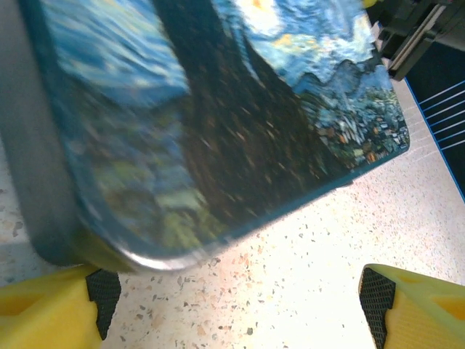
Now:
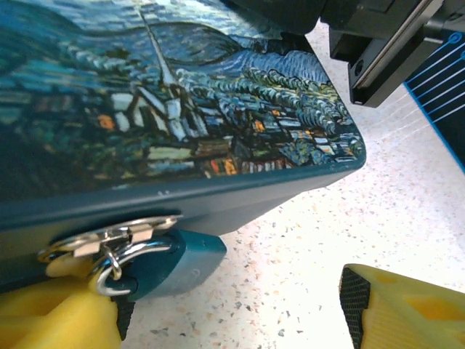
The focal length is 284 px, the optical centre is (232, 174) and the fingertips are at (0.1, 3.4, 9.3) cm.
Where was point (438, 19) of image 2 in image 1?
[433, 30]
